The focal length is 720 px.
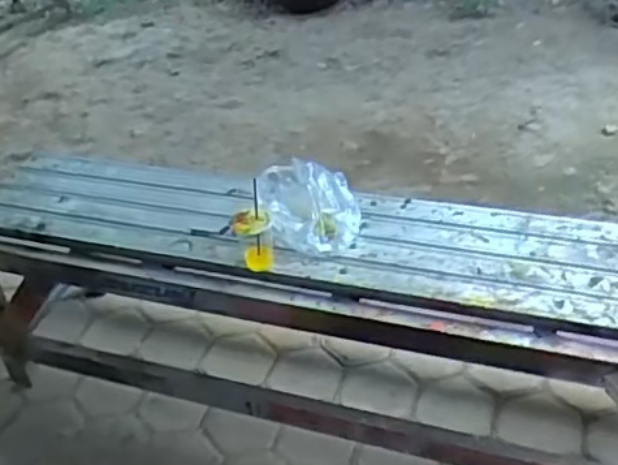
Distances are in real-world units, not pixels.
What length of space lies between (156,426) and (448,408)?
73.9cm

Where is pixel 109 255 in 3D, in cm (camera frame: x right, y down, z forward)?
(-44.9, 5.3, 163.4)

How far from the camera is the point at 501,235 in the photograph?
1499mm

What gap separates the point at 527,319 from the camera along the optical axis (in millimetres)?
1313

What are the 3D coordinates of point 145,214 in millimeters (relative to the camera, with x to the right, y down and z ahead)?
(-385, -43, 1699)

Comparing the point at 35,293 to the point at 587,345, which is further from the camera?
the point at 35,293

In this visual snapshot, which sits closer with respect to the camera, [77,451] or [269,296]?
[269,296]

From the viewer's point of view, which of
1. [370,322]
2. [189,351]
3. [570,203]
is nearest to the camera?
[370,322]

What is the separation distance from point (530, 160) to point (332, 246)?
148.7 cm

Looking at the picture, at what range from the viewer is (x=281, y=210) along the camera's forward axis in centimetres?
153.8

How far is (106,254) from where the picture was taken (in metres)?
1.64

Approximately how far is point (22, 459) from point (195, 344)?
0.53m

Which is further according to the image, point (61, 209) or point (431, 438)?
point (61, 209)

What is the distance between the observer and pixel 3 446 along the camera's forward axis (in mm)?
1822

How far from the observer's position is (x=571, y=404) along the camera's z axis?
69.44 inches

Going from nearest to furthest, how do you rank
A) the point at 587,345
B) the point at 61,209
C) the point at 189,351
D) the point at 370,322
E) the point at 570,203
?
the point at 587,345, the point at 370,322, the point at 61,209, the point at 189,351, the point at 570,203

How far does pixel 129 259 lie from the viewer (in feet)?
5.28

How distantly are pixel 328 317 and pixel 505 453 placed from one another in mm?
477

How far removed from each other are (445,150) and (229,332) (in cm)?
121.7

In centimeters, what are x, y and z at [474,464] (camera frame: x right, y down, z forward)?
(34.5, 48.4, 152.6)

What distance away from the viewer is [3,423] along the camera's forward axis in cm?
187.0

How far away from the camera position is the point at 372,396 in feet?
6.19

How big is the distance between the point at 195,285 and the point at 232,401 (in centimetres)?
32.7
